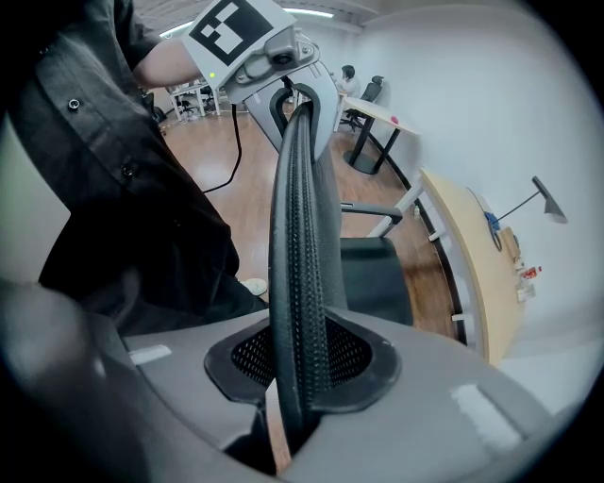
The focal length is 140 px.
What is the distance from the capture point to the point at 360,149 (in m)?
1.719

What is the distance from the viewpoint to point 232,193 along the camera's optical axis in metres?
1.322

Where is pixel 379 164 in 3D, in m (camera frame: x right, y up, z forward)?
(1.086, 1.064, 1.818)

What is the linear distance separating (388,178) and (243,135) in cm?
236.5

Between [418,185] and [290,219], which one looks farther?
[418,185]

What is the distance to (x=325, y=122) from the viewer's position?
0.406 feet

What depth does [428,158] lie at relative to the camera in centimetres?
136.4

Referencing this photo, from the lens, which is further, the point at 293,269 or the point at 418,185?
the point at 418,185

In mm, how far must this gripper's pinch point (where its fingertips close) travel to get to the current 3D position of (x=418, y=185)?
935

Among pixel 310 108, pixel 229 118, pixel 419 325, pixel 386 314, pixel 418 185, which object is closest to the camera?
pixel 310 108

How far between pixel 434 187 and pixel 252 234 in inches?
50.01

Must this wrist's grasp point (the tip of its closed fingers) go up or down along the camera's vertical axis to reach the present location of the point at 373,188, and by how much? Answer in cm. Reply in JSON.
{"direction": "up", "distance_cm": 68.6}

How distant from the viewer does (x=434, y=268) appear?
125.0 centimetres

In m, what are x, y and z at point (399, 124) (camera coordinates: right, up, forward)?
(0.978, 1.178, 1.084)

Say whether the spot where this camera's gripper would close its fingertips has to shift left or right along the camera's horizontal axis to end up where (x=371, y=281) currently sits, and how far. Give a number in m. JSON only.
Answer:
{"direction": "right", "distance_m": 0.322}

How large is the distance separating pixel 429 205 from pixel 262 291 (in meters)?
2.122

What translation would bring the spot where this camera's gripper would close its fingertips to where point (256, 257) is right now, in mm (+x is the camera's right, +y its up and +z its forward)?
(-380, -103, 970)

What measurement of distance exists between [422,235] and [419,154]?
1144mm

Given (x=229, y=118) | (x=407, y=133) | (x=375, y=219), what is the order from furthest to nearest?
(x=229, y=118) → (x=407, y=133) → (x=375, y=219)

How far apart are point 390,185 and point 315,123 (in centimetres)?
213.5

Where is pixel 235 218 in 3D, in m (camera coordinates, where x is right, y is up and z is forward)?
(-0.632, 0.170, 1.202)

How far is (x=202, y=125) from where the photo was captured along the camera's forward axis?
82.38 inches

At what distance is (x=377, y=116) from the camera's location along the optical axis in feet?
3.416

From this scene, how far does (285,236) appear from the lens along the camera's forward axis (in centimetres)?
8.8

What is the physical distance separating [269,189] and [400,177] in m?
1.987

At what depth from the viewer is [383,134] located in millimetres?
2106

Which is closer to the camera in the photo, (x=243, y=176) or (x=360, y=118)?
(x=243, y=176)
